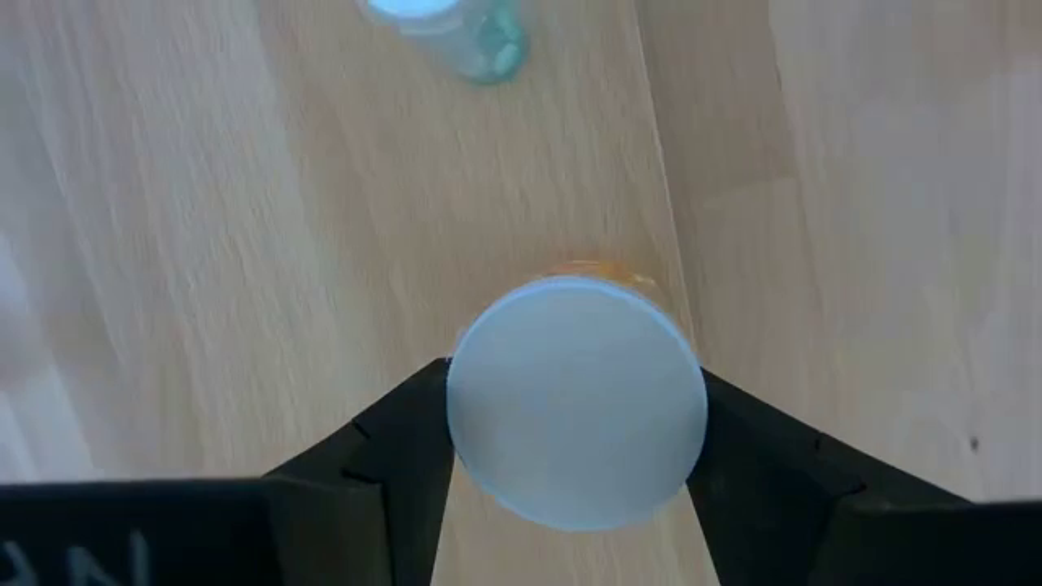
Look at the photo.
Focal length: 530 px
- For the white cap seen at (577, 384), is its width over 0.73 inches? (Y/N)
= Y
